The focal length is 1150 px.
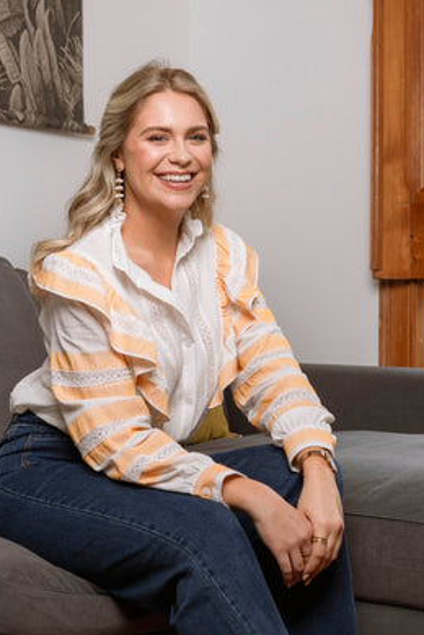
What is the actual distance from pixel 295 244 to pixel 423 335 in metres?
0.48

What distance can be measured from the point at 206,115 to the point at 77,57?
127 centimetres

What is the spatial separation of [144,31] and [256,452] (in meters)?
1.89

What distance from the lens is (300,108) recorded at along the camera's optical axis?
11.4ft

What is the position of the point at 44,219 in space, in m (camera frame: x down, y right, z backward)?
(-0.26, -0.45, -3.09)

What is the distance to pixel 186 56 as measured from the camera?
11.9 feet

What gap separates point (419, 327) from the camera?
3.33 m

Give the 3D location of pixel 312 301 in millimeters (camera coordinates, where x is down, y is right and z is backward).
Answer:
(-48, 300, -3479)

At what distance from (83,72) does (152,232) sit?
4.53ft

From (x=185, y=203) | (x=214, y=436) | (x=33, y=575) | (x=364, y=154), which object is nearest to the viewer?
(x=33, y=575)

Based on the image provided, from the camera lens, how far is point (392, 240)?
3.31 meters

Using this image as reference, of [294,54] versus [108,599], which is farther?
[294,54]

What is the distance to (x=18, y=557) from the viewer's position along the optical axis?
5.34 feet

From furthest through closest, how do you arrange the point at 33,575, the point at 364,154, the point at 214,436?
the point at 364,154 > the point at 214,436 > the point at 33,575

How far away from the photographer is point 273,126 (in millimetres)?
3540

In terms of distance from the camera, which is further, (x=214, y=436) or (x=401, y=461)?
(x=214, y=436)

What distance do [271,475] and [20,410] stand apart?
1.40ft

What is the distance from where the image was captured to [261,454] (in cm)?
190

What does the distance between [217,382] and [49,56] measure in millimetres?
1412

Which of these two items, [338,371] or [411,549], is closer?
[411,549]

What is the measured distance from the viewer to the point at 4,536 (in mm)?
1750

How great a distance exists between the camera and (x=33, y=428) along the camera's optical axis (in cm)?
185

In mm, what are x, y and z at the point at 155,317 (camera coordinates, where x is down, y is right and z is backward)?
(0, -91, -1856)
